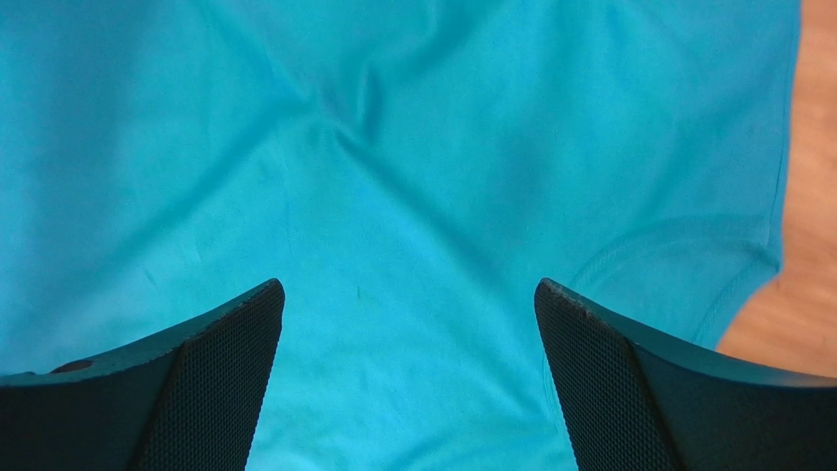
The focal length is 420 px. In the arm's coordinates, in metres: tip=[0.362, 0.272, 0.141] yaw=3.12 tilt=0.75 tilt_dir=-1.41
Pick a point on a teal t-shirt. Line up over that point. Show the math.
Teal t-shirt: at (408, 154)
Where the gripper would land: (448, 232)
Offset right in the picture ~ -0.025 m
Offset up in the picture ~ 0.049 m
Picture right, in the arm's axes = (cos(yaw), sin(yaw)) = (cos(3.12), sin(3.12)) = (-1.000, 0.022)
Picture up, in the arm's axes = (-sin(yaw), cos(yaw)) = (-0.022, -1.000)
Move = offset right * picture right + offset up * picture up = -0.025 * (-1.000, 0.022) + 0.049 * (-0.022, -1.000) = (0.024, -0.050) m
Goal = tip + move = (0.362, 0.272) + (0.024, -0.050) = (0.386, 0.222) m
Distance to move = sqrt(0.024**2 + (-0.050)**2) = 0.055 m
Lined up to begin with (within 0.02 m)? 0.055 >= 0.02, so no
